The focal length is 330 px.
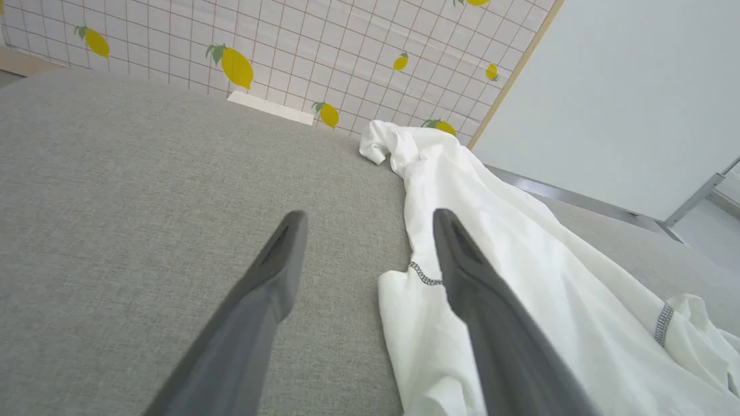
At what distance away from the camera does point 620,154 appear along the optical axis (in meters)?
1.252

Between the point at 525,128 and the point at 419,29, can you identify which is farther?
the point at 525,128

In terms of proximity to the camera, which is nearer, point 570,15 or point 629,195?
point 570,15

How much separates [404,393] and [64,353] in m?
0.165

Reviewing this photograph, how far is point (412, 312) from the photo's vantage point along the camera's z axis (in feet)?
0.726

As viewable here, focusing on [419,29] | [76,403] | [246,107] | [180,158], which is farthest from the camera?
[419,29]

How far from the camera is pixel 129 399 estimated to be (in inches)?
5.44

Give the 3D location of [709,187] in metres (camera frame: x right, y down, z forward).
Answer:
(1.397, -0.082, 1.345)

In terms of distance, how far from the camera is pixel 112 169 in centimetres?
23.3

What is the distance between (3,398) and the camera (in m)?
0.122

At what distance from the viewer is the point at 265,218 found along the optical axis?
0.247m

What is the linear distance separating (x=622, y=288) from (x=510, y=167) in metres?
1.031

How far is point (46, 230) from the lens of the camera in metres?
0.180

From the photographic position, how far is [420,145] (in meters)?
0.415

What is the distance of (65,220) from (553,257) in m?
0.379

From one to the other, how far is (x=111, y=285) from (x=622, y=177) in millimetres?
1630

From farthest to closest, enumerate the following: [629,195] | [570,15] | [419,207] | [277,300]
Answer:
[629,195], [570,15], [419,207], [277,300]

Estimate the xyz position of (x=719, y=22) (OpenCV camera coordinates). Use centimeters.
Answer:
(106.2, -56.1, 95.3)

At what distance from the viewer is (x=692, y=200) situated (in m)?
1.400

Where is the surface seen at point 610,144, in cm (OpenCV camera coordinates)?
(88.5, -23.4, 122.2)

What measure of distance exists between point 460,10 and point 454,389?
82.0cm

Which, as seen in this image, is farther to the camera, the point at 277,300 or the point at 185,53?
the point at 185,53

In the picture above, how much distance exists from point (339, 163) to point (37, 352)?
0.266 meters
